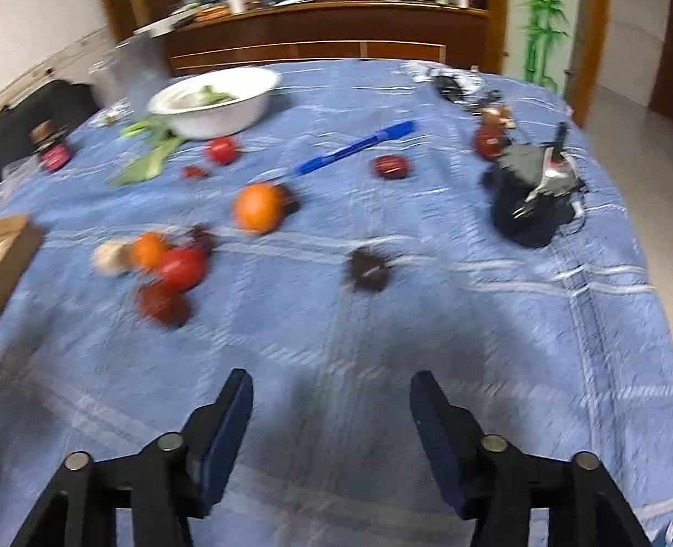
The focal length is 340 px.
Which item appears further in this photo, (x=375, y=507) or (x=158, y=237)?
(x=158, y=237)

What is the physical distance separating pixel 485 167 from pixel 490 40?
621mm

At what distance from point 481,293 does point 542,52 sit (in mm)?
918

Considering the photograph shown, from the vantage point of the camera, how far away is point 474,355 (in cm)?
16.7

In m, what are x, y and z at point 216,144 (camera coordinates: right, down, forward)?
(-0.116, -0.126, 0.297)

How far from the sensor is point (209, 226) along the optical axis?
255 mm

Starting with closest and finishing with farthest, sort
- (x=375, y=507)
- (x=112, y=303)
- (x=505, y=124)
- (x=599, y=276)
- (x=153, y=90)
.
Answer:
1. (x=375, y=507)
2. (x=599, y=276)
3. (x=112, y=303)
4. (x=505, y=124)
5. (x=153, y=90)

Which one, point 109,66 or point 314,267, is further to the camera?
point 109,66

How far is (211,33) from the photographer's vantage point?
0.821 m

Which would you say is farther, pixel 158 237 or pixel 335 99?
pixel 335 99

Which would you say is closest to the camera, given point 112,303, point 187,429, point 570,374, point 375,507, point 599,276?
point 187,429

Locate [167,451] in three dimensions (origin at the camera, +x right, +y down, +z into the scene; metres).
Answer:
(-0.041, 0.043, 0.066)

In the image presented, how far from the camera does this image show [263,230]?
23.4cm

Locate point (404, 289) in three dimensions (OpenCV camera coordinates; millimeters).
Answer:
(40, 10, 198)

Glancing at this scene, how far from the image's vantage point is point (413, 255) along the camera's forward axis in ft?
0.694

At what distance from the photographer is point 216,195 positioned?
0.277 meters

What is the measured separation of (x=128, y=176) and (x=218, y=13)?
2.789 ft

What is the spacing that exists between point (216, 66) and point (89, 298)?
1.023 meters

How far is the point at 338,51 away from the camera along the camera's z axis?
0.758 m

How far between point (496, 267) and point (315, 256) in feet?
0.393

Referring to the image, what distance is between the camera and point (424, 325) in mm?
182

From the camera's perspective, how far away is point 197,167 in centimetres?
29.5
